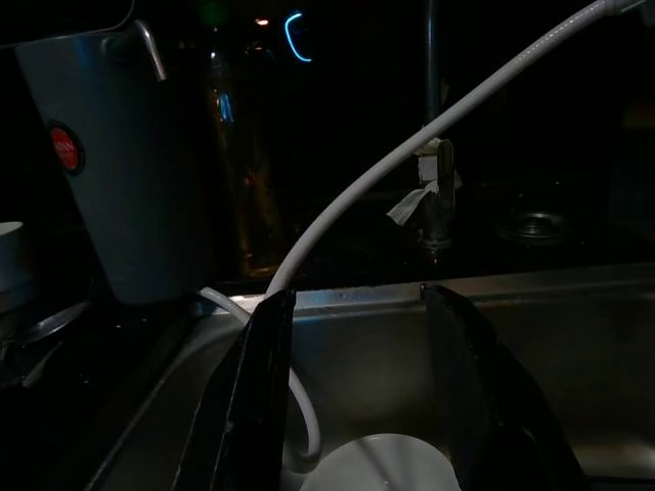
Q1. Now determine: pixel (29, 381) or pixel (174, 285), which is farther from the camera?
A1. pixel (174, 285)

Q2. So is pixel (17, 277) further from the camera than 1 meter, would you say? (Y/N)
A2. N

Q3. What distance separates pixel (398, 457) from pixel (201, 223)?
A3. about 0.306 meters

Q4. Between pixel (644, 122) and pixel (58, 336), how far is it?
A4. about 0.557 meters

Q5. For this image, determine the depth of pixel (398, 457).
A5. about 0.405 meters

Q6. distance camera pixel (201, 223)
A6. about 0.405 meters

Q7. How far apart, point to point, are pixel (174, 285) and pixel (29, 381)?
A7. about 0.134 meters

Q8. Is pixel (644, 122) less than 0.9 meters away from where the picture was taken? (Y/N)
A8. Y

